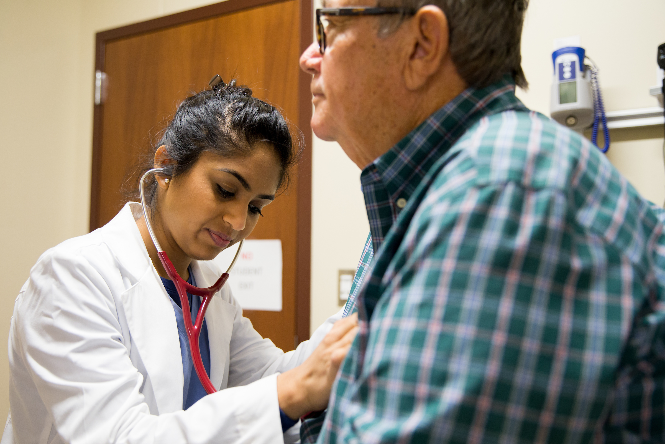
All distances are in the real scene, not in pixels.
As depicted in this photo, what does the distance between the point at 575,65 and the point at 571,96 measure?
0.30ft

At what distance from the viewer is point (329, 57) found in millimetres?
677

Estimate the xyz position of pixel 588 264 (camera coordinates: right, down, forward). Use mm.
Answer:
(217, 36, 425)

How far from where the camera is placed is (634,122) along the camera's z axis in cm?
146

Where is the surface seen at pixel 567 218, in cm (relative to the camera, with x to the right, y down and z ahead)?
(21, 0, 44)

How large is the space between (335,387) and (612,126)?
1359 millimetres

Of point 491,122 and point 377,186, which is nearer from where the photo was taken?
point 491,122

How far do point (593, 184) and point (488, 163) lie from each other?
104 mm

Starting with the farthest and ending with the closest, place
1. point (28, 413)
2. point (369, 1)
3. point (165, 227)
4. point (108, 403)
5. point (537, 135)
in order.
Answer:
point (165, 227)
point (28, 413)
point (108, 403)
point (369, 1)
point (537, 135)

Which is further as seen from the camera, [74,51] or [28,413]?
[74,51]

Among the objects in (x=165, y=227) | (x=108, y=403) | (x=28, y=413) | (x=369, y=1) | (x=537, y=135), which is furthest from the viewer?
(x=165, y=227)

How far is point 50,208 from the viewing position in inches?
90.0

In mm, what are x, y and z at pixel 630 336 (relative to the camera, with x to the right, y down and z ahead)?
(264, 101, 443)

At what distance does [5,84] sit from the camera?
6.93 ft

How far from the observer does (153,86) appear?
226cm

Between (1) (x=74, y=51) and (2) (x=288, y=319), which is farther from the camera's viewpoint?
(1) (x=74, y=51)

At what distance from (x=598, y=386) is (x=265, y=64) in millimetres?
1852

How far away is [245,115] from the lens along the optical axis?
47.0 inches

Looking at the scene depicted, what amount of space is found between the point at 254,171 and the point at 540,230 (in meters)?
0.84

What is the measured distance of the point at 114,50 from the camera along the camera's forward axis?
7.79ft

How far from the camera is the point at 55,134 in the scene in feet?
7.63

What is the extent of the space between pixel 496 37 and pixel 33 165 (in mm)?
2212

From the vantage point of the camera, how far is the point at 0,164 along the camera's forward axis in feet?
6.82
